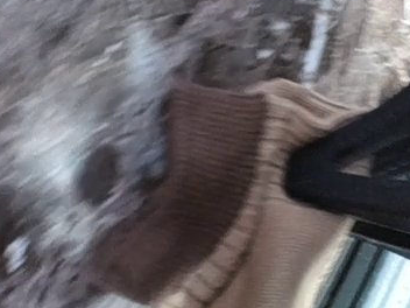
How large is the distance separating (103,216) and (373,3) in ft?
0.480

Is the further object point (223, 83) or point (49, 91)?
point (223, 83)

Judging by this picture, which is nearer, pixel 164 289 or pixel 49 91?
pixel 49 91

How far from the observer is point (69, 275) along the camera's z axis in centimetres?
10.1

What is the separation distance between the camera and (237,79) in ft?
0.401

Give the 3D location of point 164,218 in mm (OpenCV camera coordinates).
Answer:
(-12, 19, 115)

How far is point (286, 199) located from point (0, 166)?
0.078 metres

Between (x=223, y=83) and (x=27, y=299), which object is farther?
(x=223, y=83)

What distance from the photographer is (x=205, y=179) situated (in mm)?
115

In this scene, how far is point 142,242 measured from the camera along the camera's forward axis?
11.3cm

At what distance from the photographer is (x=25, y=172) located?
0.292 feet

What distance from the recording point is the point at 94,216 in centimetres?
10.2

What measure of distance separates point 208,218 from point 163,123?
3.0 cm

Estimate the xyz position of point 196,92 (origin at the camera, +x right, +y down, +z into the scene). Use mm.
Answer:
(-2, -17, 112)

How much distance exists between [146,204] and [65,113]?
3.5 centimetres

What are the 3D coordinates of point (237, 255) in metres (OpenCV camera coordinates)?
(0.009, 0.029, 0.111)

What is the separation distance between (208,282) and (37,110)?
0.065m

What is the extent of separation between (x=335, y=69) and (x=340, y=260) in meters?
0.093

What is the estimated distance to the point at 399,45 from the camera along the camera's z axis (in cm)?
18.2

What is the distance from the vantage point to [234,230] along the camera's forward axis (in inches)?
4.42

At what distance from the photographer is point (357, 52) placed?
0.525 ft
